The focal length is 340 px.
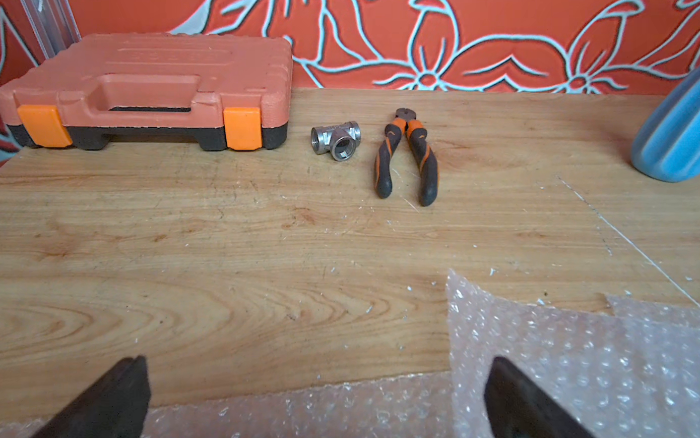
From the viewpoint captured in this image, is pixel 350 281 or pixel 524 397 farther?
pixel 350 281

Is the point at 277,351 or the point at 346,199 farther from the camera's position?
the point at 346,199

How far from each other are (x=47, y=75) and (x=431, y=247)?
15.53 inches

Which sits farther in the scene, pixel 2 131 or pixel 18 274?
pixel 2 131

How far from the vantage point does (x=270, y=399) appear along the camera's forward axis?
0.601 ft

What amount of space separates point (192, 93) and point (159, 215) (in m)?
0.122

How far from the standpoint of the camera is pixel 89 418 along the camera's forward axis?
0.073m

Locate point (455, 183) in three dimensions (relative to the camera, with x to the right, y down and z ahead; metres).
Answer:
(0.099, -0.034, 0.334)

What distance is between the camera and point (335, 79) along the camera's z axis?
47.3cm

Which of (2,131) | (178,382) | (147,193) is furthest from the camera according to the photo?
(2,131)

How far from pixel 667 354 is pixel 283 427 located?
22.5 centimetres

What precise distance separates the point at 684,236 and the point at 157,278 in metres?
0.414

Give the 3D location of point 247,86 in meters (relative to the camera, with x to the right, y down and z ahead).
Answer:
(-0.098, -0.119, 0.304)

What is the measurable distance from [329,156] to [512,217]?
0.174 m

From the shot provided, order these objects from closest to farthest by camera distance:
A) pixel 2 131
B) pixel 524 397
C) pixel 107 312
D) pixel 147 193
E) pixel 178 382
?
pixel 524 397 < pixel 178 382 < pixel 107 312 < pixel 147 193 < pixel 2 131

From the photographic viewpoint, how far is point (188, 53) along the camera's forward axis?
0.359 metres

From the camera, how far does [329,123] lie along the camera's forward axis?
15.68 inches

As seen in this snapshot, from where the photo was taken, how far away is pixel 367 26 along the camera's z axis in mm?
434

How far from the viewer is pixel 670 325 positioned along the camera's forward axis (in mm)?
242

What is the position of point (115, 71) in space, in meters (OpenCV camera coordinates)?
(-0.246, -0.144, 0.318)

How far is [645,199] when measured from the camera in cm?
34.1

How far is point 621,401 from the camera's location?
20.3cm

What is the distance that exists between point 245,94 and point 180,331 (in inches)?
7.74
